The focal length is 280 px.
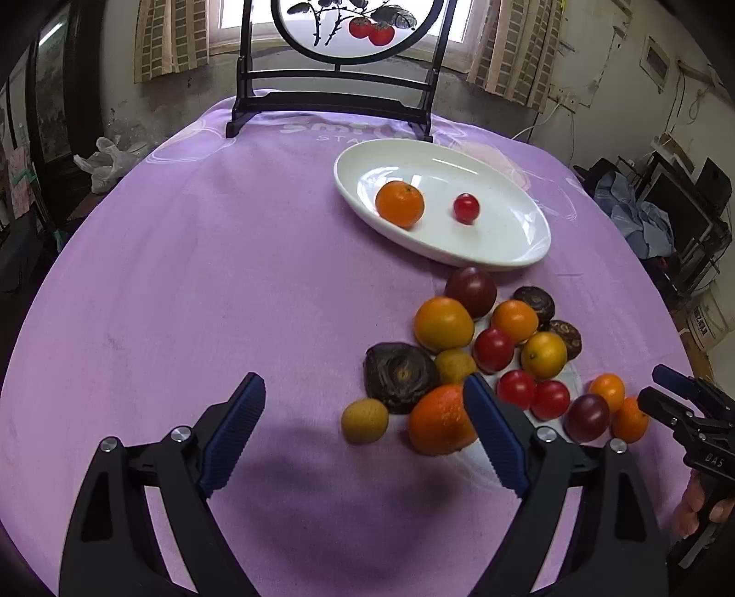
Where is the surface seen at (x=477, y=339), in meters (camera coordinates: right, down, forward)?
(0.079, 0.025, 0.184)

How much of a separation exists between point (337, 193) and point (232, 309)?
17.3 centimetres

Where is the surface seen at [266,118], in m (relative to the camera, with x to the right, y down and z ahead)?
(-0.187, -0.357, 0.441)

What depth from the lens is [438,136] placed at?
1.554 feet

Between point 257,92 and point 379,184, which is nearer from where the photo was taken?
point 379,184

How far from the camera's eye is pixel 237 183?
278 mm

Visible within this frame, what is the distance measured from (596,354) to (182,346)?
36.4 centimetres

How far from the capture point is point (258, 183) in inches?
11.16

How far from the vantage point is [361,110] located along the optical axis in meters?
0.429

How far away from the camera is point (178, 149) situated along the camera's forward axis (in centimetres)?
31.5

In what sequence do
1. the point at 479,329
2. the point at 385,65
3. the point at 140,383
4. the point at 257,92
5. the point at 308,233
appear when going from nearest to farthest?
the point at 140,383, the point at 479,329, the point at 308,233, the point at 257,92, the point at 385,65

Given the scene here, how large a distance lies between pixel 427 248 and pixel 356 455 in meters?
0.153

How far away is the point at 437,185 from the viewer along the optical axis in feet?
1.085

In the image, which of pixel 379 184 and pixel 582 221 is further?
pixel 582 221

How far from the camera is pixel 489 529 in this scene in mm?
117

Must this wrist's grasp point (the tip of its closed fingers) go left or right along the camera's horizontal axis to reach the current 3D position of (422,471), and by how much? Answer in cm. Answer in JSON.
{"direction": "right", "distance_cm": 3.5}

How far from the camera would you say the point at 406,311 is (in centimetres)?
21.0

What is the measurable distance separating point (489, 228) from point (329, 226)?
0.179 m

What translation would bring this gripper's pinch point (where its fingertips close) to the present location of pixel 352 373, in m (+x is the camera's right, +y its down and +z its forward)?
(-0.007, 0.010, 0.044)

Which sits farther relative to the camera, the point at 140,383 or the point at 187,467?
the point at 140,383

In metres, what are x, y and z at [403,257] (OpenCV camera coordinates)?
(0.035, -0.040, 0.244)

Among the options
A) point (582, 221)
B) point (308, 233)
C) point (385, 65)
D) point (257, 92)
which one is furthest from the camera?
point (385, 65)

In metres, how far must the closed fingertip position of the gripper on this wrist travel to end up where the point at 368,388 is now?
0.031

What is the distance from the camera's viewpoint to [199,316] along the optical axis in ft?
0.589

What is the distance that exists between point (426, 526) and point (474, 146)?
57.1cm

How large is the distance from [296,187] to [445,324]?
22.1 cm

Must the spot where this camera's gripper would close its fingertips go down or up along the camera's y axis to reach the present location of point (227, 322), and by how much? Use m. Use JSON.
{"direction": "up", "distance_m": 0.021}
